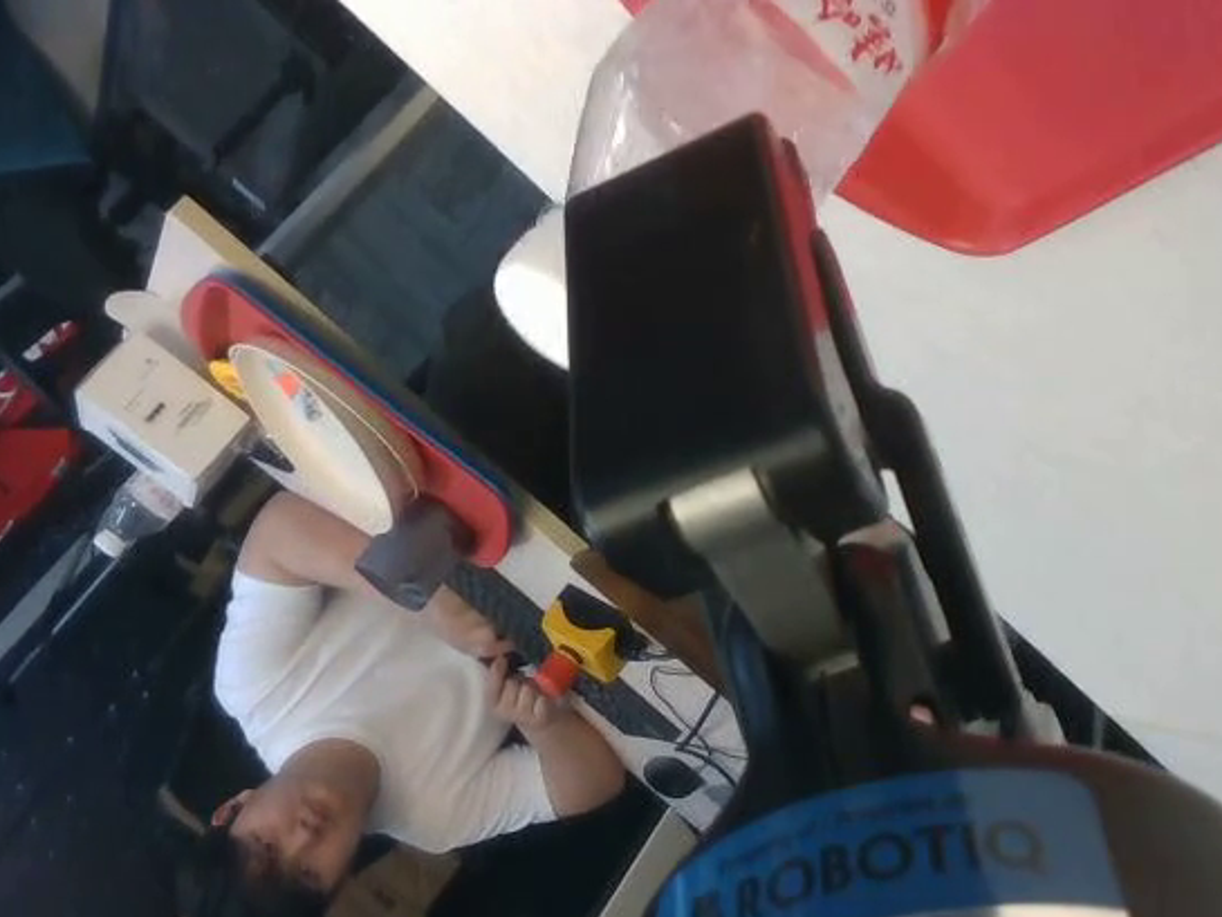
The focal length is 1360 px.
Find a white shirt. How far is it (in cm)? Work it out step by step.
Location: (321, 662)
Endpoints: (225, 627), (552, 812)
Size in the image = √((552 - 225)² + (812 - 627)²) = 376 px
Real size ≈ 53.4 cm
Distance from the camera = focal length · real size / size in the image = 1360 · 53.4 / 376 = 193.1 cm
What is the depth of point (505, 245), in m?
2.542
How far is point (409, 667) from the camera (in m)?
1.974
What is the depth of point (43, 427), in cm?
274.5
